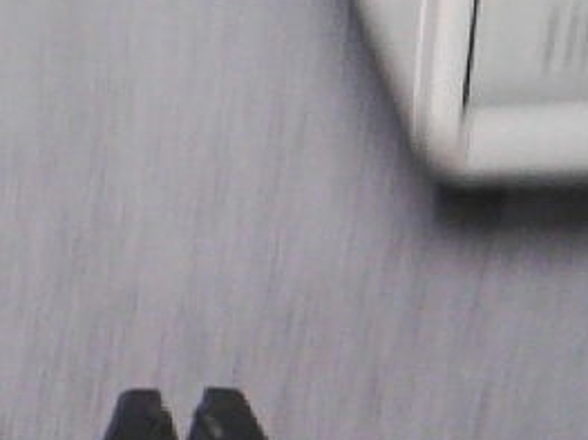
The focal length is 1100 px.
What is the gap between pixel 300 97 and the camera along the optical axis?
352mm

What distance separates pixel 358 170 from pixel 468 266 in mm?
53

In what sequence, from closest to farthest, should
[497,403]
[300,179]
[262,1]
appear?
[497,403] < [300,179] < [262,1]

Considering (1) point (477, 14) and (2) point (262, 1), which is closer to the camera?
(1) point (477, 14)

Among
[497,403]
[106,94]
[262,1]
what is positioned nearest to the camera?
[497,403]

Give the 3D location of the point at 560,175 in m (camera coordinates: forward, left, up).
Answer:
(0.268, -0.062, 0.011)

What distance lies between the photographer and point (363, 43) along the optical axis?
1.272ft

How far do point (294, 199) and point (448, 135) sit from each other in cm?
5.2

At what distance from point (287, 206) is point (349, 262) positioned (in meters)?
0.030

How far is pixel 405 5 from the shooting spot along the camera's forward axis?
0.892 feet

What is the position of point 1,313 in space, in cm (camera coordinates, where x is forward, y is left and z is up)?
(25.4, 6.8, -2.2)

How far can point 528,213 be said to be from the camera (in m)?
0.288

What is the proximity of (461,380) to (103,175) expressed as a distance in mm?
124

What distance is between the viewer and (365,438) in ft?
0.720

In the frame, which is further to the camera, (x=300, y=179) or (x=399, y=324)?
(x=300, y=179)

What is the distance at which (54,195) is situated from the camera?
0.986ft

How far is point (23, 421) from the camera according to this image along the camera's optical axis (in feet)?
0.735

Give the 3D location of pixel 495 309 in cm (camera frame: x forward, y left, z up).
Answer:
(25.5, -4.5, -2.0)

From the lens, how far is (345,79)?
362 mm

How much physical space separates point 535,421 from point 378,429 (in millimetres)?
30

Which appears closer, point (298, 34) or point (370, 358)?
point (370, 358)

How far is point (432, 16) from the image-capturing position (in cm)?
25.4

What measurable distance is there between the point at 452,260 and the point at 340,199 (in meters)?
0.038
